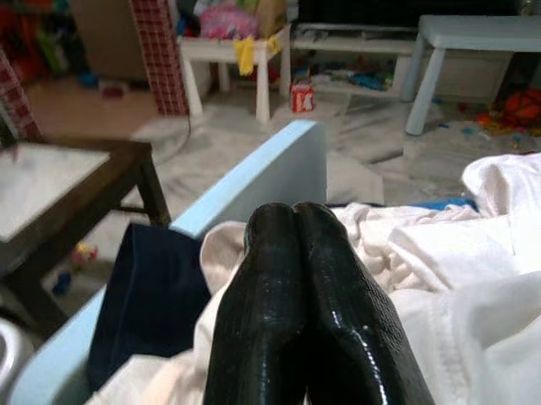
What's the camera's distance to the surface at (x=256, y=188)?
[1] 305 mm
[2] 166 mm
[1] 305 mm
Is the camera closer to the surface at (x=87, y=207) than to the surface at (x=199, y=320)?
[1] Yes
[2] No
[2] No
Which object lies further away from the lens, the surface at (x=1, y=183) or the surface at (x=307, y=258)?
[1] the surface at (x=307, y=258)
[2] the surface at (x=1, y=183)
[2] the surface at (x=1, y=183)
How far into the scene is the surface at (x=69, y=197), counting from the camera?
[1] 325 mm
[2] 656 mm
[2] 656 mm
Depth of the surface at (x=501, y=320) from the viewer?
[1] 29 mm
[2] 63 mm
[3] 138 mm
[3] 138 mm
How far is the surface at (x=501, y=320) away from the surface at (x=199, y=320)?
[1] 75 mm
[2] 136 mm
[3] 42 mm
[2] 136 mm
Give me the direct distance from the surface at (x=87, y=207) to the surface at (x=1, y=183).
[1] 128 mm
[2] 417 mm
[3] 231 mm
[3] 231 mm
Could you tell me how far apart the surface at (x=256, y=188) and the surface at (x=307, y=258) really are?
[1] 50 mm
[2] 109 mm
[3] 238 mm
[3] 238 mm
